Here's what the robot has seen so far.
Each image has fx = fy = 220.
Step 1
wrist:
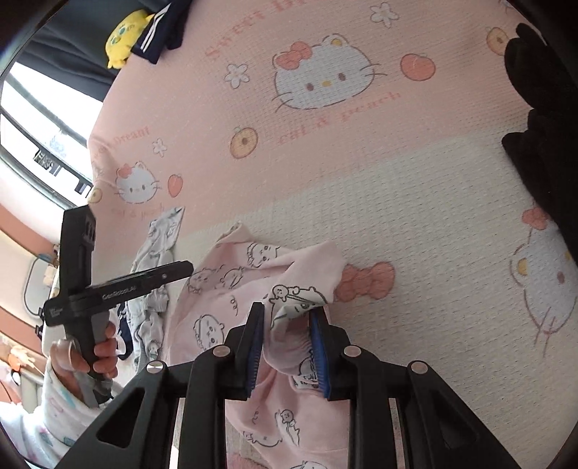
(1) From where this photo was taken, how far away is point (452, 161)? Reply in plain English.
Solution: About 17.4 cm from the camera.
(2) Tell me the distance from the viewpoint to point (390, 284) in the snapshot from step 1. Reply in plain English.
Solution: It's roughly 17.6 cm from the lens.
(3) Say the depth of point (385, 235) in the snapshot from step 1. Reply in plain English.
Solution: Around 19.7 cm.
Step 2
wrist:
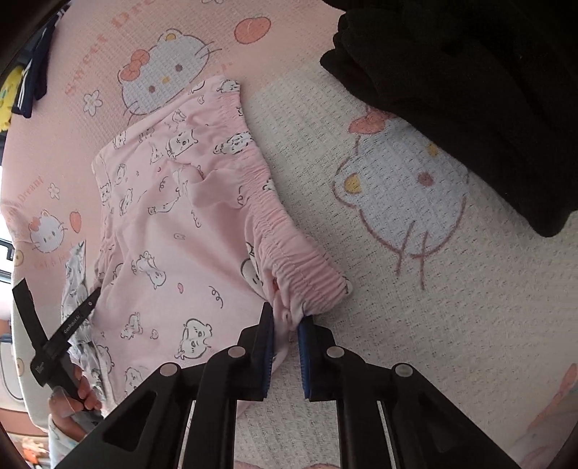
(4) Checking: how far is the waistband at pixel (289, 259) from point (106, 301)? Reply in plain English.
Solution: ~22.6 cm
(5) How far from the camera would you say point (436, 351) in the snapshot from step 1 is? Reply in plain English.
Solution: Close to 12.9 cm.
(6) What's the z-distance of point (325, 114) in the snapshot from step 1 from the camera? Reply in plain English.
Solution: It's roughly 30.6 cm from the lens.
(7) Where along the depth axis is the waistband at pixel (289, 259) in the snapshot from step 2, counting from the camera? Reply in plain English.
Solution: Around 11.5 cm.
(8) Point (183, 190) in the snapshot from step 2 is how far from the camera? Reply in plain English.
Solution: That's 17.4 cm.
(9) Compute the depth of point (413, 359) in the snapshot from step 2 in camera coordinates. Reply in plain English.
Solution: Somewhere near 9.2 cm.
